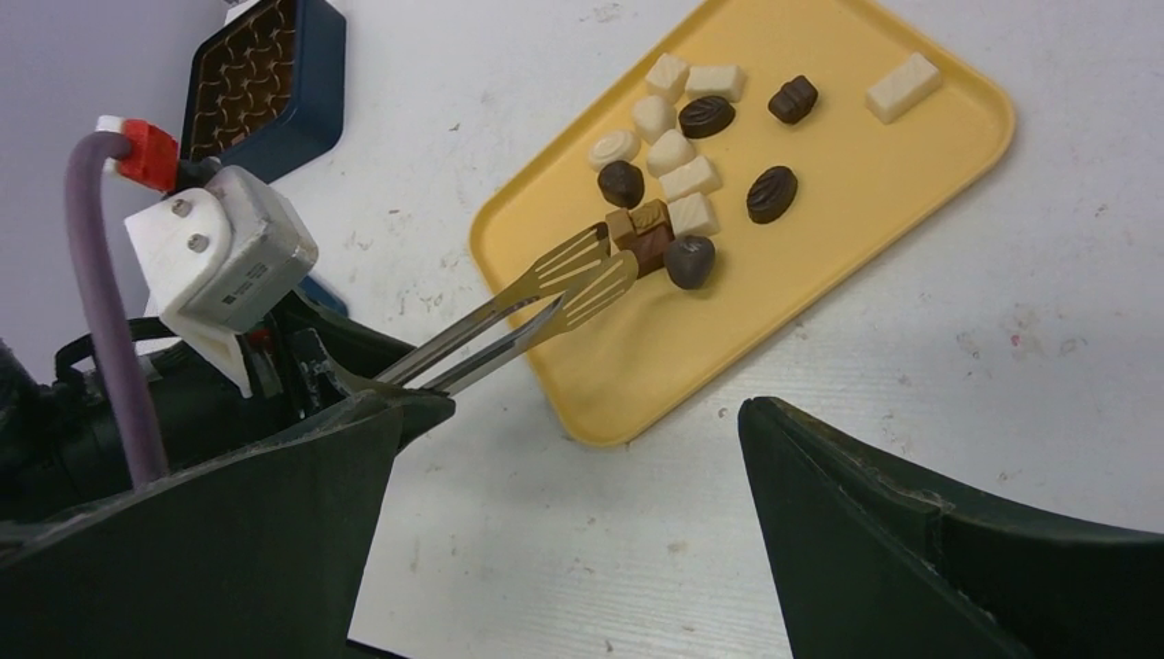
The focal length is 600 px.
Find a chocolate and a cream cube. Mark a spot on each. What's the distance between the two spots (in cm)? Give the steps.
Chocolate: pixel (708, 113), depth ≈ 38.6 cm
Cream cube: pixel (692, 213), depth ≈ 37.0 cm
Offset in the image plane ≈ 7.0 cm
Depth offset = 38.6 − 37.0 = 1.6 cm
Straight-line distance = √(offset in the image plane² + depth offset²) = √(7.0² + 1.6²) = 7.2 cm
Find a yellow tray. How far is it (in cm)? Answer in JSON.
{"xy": [636, 360], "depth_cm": 38.0}
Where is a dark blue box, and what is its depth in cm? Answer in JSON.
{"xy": [264, 99], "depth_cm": 62.6}
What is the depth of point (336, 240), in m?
0.563
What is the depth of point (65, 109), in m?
0.683
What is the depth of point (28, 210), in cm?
65.4
